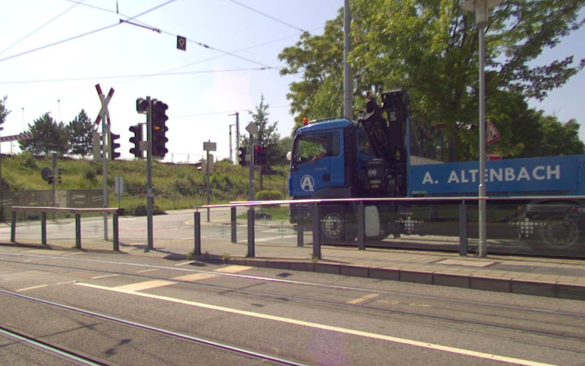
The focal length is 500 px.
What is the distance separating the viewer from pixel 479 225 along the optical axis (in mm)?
10504

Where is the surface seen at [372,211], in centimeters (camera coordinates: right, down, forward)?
(174, 62, 1150)

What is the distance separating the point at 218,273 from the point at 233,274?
0.36m

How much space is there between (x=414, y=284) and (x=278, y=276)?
219 cm

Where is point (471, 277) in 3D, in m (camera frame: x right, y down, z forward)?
(2.39, 1.25, 7.12)

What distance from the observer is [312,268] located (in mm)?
8603

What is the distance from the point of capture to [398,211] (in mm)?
11375

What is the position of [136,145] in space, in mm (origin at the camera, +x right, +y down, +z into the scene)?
(-3938, -930, 12118)

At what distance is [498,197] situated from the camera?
1025 cm

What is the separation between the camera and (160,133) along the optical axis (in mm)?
11940

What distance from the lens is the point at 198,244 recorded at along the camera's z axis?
41.8 ft

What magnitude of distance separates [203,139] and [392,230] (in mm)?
12920

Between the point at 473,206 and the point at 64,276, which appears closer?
the point at 64,276

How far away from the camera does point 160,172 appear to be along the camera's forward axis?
66162mm

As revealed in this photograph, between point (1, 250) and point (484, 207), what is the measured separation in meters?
12.6

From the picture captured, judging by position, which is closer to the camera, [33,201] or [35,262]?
[35,262]

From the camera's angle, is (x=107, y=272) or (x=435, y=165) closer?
(x=107, y=272)

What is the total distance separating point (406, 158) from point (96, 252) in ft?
26.1

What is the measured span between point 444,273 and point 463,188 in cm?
358

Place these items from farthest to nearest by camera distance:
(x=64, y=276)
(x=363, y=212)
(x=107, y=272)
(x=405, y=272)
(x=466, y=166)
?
(x=363, y=212) → (x=466, y=166) → (x=107, y=272) → (x=64, y=276) → (x=405, y=272)

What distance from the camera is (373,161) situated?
11.7 metres

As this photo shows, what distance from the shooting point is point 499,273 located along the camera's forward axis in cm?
728

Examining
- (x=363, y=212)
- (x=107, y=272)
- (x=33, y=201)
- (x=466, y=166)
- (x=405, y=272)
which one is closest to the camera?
(x=405, y=272)
